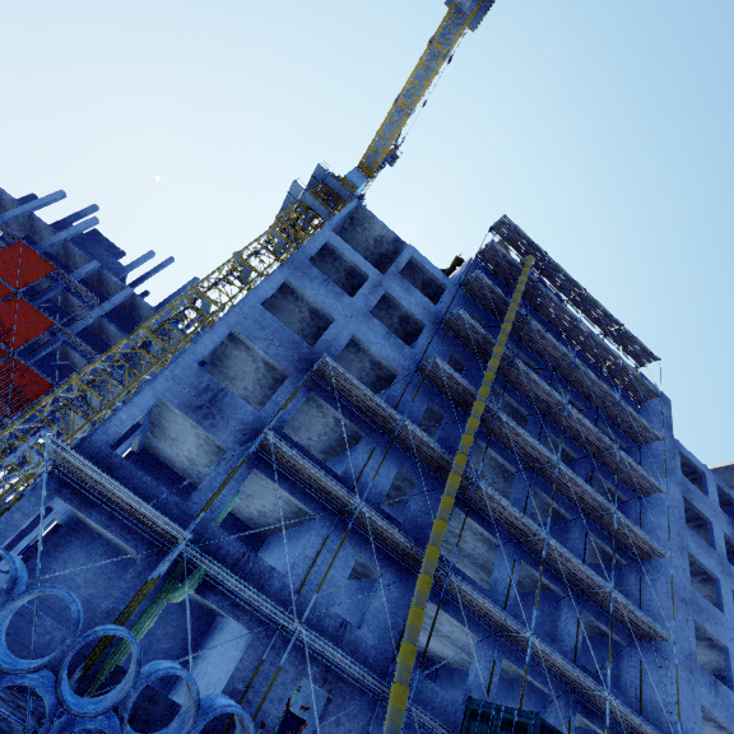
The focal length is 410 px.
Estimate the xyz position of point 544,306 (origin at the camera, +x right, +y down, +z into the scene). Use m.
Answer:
(11.96, -4.06, 28.17)

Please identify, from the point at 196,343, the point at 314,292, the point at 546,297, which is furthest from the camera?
the point at 546,297

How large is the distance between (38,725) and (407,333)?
808 inches

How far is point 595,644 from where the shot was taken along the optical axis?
20.8 meters

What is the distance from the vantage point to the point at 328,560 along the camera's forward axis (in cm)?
1394

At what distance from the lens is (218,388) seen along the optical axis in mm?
14698

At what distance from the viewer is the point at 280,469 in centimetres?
1427

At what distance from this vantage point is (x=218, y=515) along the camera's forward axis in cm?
1279

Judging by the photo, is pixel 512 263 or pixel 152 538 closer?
pixel 152 538

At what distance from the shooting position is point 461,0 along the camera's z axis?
32.6 metres

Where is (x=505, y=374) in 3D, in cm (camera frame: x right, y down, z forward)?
(764, 41, 2299)

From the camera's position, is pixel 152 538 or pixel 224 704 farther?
pixel 152 538

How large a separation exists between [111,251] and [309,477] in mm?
49290

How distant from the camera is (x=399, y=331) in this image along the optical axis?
948 inches

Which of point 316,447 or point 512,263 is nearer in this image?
point 316,447

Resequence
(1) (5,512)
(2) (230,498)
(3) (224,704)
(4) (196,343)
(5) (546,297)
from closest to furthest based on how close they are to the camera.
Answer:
(3) (224,704) → (1) (5,512) → (2) (230,498) → (4) (196,343) → (5) (546,297)

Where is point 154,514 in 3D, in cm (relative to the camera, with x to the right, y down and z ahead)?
(-518, 359, 966)

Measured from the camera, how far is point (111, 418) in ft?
40.9

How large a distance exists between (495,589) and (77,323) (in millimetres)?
38950

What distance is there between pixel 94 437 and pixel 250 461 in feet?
15.7

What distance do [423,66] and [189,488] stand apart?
41169mm

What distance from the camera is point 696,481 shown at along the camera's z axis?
3218cm

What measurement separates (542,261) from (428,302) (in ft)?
40.5
